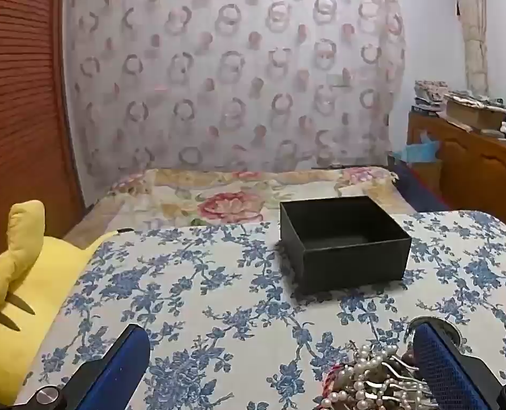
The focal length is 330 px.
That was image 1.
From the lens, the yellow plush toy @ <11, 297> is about 18.3 inches away.
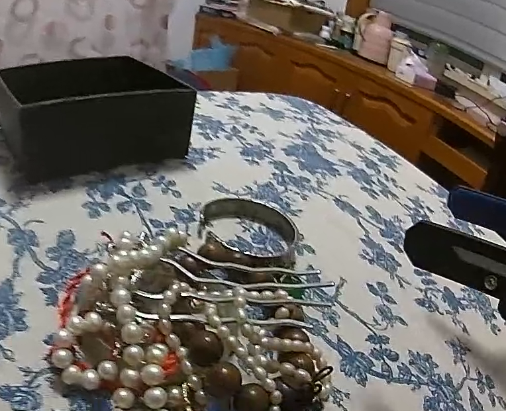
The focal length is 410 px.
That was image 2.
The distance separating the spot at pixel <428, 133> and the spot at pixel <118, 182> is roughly 51.0 inches.
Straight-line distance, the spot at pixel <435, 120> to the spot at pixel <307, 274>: 50.7 inches.
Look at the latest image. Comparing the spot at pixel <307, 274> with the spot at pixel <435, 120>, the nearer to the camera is the spot at pixel <307, 274>.
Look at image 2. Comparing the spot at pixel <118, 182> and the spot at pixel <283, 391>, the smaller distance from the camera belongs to the spot at pixel <283, 391>.
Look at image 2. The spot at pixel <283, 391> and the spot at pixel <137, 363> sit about 2.2 inches from each other.
